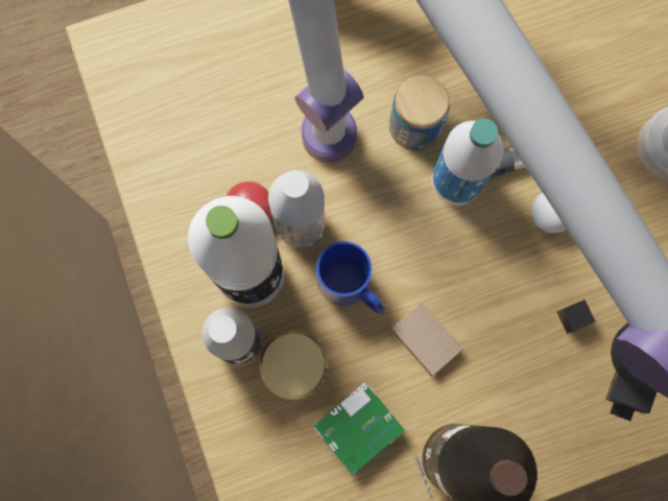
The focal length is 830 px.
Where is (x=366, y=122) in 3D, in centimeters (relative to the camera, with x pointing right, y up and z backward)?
(4.5, 17.5, -112.7)

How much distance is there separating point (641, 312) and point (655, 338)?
0.019 metres

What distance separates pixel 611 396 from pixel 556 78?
576 millimetres

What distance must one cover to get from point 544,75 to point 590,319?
602 mm

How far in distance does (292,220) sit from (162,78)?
33.2 cm

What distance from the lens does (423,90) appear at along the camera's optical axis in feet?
3.387

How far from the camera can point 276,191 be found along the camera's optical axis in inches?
37.29

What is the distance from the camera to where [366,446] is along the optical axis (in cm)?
101.5

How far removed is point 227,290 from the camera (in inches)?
37.15

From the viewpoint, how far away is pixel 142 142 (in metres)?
1.119

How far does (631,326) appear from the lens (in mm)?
556

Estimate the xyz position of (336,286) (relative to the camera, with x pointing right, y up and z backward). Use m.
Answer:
(0.003, -0.047, -1.079)

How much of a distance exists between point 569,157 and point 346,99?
0.481 metres

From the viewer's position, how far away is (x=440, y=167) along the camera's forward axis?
1024mm

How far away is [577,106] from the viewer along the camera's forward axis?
3.719 feet

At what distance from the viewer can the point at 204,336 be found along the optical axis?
945 millimetres

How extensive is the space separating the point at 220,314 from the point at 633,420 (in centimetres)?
54.2

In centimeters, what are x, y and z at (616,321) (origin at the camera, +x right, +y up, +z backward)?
(36.8, -9.3, -107.7)
